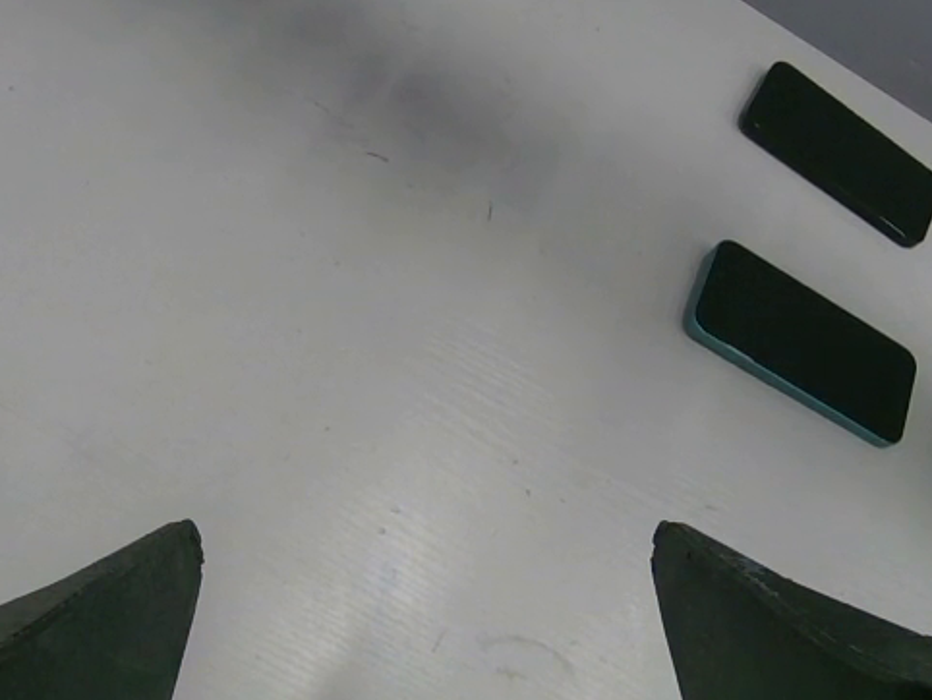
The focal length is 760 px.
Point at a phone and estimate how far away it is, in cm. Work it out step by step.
Location: (791, 116)
Edge pixels: (756, 91), (931, 221)
Size in pixels = √((931 − 756)² + (221 − 91)²) = 218 px
True size ≈ 14.6 cm
Distance = focal length × true size / size in pixels = 760 × 14.6 / 218 = 50.9 cm
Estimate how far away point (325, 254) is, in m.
0.381
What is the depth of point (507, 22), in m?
0.467
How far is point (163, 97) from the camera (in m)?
0.386
